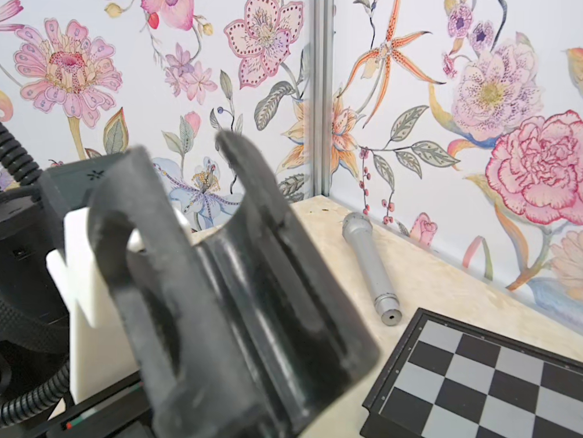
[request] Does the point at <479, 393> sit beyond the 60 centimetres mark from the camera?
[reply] No.
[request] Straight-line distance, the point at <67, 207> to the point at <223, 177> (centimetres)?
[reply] 68.2 centimetres.
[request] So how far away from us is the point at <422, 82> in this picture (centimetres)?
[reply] 62.8 centimetres.
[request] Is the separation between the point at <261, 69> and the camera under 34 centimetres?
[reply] No.
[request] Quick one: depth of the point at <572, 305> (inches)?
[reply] 20.5 inches.
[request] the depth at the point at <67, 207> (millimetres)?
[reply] 104 millimetres.
